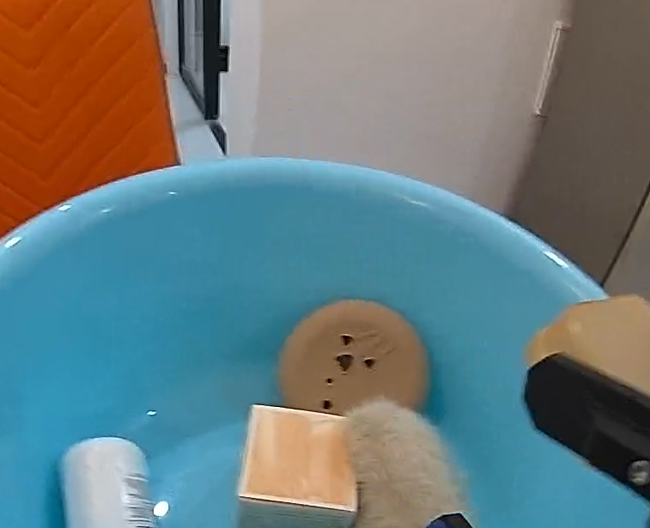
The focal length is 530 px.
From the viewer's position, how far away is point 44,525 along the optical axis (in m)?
0.178

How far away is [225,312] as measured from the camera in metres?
0.270

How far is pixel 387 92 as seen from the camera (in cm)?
142.6

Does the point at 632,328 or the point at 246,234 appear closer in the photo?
the point at 632,328

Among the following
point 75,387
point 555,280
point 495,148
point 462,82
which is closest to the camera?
point 75,387

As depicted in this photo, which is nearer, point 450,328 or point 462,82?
point 450,328

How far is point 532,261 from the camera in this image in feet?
0.812

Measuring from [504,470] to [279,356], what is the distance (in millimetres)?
137

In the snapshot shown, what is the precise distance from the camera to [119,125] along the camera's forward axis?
0.709 meters

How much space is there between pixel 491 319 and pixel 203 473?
0.551ft

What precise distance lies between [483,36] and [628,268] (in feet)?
2.583

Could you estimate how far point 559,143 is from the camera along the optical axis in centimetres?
158.2

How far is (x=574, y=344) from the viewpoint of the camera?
0.378 ft

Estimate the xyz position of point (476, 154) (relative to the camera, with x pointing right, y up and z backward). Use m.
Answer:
(0.503, 0.369, -1.668)

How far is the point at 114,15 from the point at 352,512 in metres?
0.704

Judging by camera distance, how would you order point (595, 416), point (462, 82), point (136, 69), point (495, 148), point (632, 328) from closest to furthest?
point (595, 416), point (632, 328), point (136, 69), point (462, 82), point (495, 148)

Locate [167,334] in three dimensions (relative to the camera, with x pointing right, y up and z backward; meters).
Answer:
(-0.078, -0.035, -0.254)

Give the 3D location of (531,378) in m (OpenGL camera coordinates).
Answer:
(0.049, -0.024, -0.114)

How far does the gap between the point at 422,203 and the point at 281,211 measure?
7.2 cm

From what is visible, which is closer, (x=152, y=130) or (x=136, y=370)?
(x=136, y=370)

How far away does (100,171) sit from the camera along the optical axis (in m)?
0.727

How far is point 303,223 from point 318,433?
106 millimetres

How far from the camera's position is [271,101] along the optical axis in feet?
4.364
